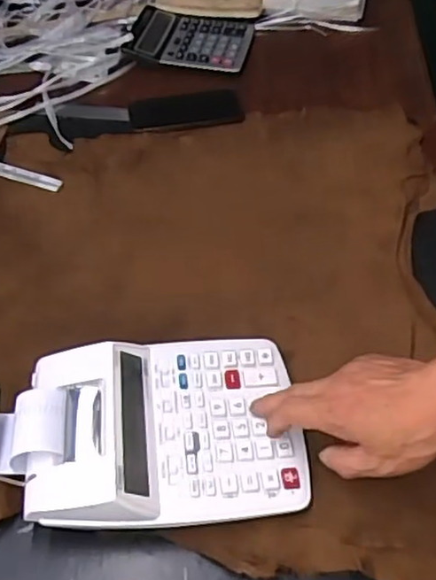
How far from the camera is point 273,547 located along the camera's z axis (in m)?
0.52

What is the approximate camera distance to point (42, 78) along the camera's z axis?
3.192ft

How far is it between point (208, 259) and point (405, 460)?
0.33 meters

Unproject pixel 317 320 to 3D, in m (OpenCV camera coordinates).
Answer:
(0.099, 0.030, 0.655)

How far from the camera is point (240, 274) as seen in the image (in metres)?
0.70

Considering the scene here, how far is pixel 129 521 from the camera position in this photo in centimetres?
50.7

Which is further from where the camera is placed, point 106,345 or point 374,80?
point 374,80

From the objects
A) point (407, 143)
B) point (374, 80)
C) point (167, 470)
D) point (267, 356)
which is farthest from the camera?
point (374, 80)

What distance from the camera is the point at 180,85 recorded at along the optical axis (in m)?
1.00

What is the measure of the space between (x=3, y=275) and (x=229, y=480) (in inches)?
13.44

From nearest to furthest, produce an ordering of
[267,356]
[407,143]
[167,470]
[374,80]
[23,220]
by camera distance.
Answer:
[167,470] < [267,356] < [23,220] < [407,143] < [374,80]

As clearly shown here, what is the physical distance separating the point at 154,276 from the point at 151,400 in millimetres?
170

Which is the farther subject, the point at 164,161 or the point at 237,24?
the point at 237,24

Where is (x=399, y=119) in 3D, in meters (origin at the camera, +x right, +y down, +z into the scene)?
(0.253, -0.239, 0.891)

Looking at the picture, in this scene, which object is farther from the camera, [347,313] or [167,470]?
[347,313]

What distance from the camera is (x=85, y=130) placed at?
884mm

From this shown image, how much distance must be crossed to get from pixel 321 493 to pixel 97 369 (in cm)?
21.0

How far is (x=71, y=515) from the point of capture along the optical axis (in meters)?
0.50

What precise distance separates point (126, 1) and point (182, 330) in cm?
75.5

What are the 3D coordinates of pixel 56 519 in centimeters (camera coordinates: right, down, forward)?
(-12.3, 17.2, 50.4)

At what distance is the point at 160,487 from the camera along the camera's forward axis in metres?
0.52

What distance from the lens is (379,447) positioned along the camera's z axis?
1.529ft

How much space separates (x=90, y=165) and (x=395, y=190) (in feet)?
1.27
